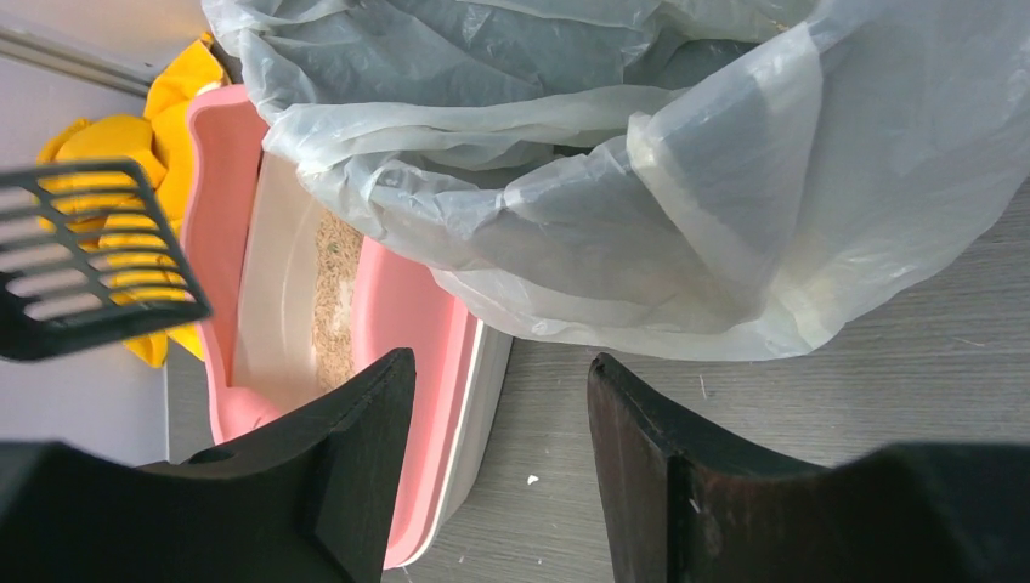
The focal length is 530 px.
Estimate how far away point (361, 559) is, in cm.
9.8
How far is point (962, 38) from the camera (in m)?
0.097
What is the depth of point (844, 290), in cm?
17.3
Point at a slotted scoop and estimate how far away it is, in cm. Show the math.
Position in the image: (91, 294)
Edges: (74, 163), (107, 343)
Size in the image = √((107 − 74)² + (343 − 163)²) = 183 px
Actual size ≈ 9.8 cm
Distance = focal length × actual size / size in the image = 530 × 9.8 / 183 = 28.4 cm
